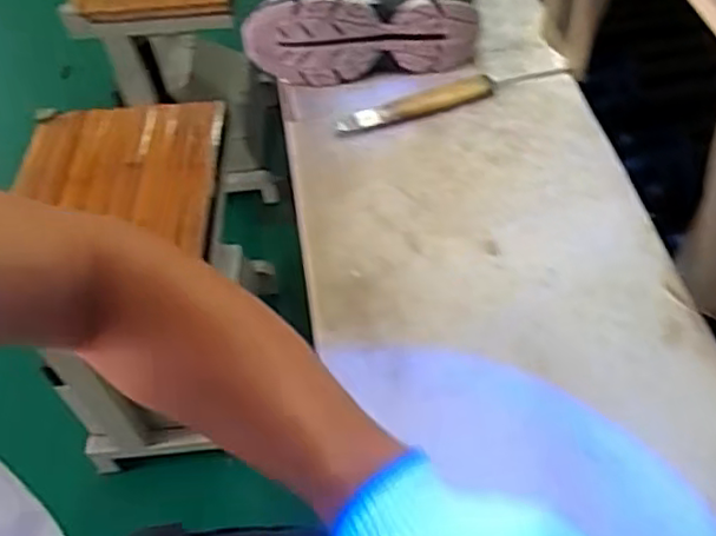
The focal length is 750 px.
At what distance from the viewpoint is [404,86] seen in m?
0.77

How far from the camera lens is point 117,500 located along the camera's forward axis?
1.33m

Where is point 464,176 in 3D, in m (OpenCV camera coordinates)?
(0.099, -0.086, 0.686)

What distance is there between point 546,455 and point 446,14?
45.3 centimetres

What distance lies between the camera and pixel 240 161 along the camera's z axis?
5.514ft

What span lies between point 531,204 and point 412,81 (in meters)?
0.20

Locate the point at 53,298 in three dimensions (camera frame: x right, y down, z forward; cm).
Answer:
(-16.0, 1.6, 42.0)

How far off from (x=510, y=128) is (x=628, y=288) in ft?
0.70

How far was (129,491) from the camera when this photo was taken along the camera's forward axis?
133.8 centimetres

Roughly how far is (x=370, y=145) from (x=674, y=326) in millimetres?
329

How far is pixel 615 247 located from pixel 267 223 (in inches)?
47.53

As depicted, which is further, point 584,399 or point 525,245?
point 525,245

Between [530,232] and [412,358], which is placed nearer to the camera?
[412,358]

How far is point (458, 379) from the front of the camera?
21.81 inches

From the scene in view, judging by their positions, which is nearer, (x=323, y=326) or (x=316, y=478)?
(x=316, y=478)

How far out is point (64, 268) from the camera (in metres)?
0.41

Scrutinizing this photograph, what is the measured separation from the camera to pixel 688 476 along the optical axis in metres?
0.47

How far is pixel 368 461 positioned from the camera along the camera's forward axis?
0.43 metres

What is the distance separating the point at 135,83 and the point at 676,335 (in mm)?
1197

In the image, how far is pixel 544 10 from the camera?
0.84m

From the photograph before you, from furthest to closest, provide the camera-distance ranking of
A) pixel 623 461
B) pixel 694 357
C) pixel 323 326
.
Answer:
pixel 323 326, pixel 694 357, pixel 623 461

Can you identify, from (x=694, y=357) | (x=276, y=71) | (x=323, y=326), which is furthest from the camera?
(x=276, y=71)

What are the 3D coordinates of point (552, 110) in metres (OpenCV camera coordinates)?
(0.198, -0.161, 0.737)
